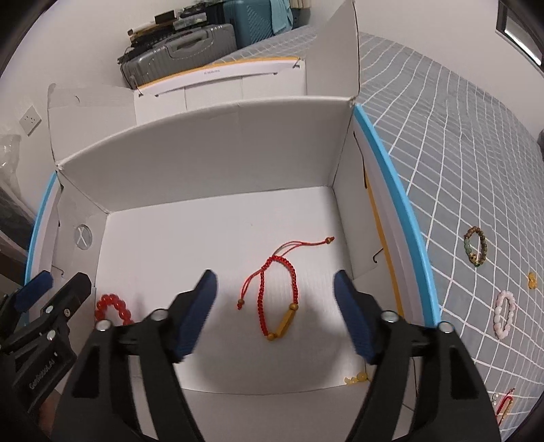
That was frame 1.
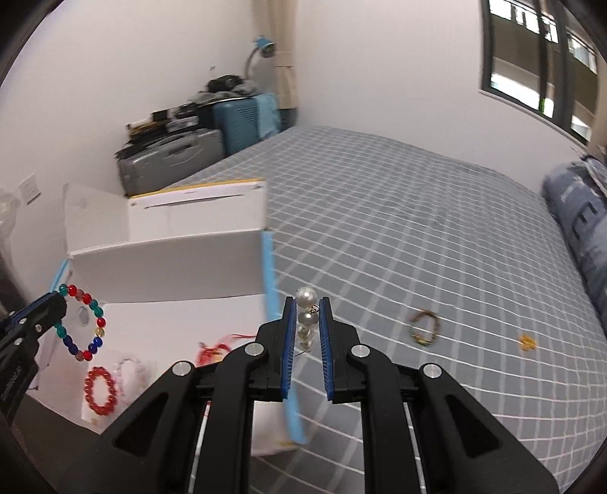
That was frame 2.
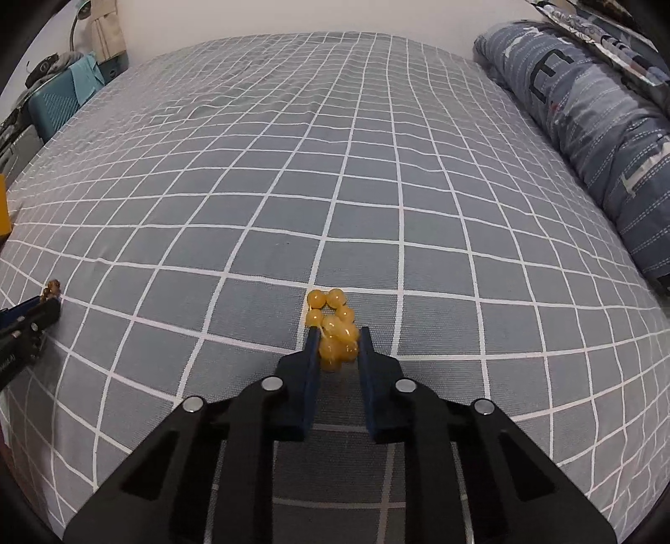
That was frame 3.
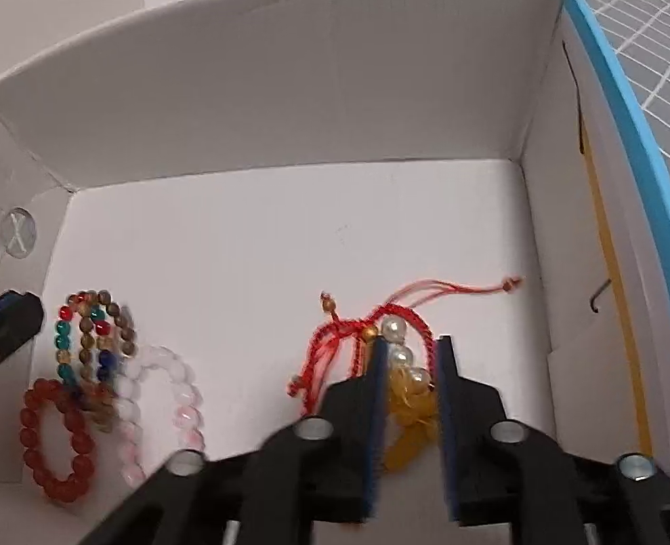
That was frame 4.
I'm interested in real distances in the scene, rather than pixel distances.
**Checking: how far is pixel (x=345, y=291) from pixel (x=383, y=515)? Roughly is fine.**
11 centimeters

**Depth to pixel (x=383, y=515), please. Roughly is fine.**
16 centimeters

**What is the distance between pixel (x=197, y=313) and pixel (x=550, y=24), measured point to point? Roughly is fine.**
22 centimeters

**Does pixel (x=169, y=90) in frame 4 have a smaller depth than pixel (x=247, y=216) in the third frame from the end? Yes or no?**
Yes

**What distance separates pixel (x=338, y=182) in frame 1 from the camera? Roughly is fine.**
22 centimeters

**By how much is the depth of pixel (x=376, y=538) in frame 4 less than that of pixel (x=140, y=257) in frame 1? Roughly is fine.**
5 centimeters

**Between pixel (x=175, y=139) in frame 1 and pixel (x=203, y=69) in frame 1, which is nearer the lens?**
Pixel (x=175, y=139) in frame 1

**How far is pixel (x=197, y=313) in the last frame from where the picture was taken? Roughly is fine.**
22 centimeters

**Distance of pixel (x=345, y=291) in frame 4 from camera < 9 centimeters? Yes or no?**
No

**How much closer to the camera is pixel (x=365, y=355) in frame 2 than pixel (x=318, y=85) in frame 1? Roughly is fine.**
18 centimeters

